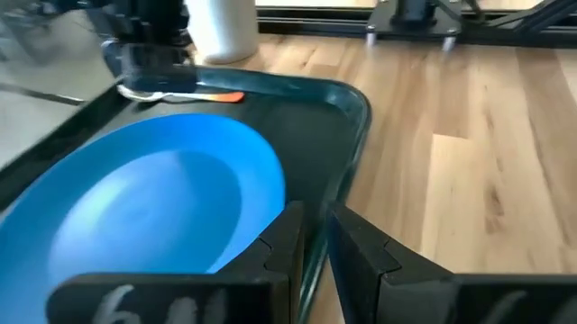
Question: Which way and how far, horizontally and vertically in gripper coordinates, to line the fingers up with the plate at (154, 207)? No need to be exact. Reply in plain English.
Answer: It's 14 centimetres left and 7 centimetres down.

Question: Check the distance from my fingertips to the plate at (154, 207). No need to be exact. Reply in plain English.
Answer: 21 centimetres from the fingertips.

